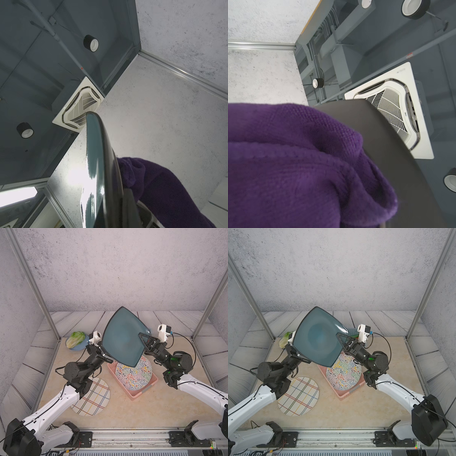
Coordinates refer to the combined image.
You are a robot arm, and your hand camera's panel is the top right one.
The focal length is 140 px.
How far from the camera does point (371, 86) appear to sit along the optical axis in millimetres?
1606

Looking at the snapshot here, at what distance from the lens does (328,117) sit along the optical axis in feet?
0.22

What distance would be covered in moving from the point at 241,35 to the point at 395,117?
137.5 cm

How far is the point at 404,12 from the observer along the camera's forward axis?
1300 millimetres

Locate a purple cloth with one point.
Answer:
(240, 174)

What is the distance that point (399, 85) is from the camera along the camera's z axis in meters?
1.41

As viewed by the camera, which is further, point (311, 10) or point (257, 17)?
point (311, 10)

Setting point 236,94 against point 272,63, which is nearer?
point 236,94

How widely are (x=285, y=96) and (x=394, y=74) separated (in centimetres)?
108.9

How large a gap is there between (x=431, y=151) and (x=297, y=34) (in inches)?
54.76

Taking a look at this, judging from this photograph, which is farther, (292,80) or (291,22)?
(292,80)

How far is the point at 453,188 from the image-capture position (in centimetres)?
122.6

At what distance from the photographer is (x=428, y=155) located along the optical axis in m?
1.39

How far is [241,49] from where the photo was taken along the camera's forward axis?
0.62 m

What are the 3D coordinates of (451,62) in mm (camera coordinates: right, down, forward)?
(1069, -483, 1689)

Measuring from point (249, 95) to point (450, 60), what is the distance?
1.91 metres

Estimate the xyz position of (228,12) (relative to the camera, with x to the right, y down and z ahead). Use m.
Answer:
(-0.431, -0.365, 0.462)

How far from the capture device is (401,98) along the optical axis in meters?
1.42
